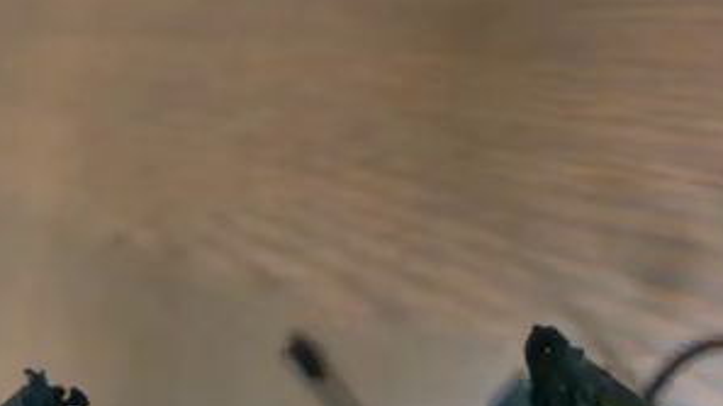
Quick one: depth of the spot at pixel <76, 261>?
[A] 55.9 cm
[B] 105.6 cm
A
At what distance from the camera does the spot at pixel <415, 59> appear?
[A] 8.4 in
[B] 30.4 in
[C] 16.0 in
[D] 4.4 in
C
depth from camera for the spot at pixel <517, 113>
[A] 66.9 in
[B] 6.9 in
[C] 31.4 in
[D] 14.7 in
D
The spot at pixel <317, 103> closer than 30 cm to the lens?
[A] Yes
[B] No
B
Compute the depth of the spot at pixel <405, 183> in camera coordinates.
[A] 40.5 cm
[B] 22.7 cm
A
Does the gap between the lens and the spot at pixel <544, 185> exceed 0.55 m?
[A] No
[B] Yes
A
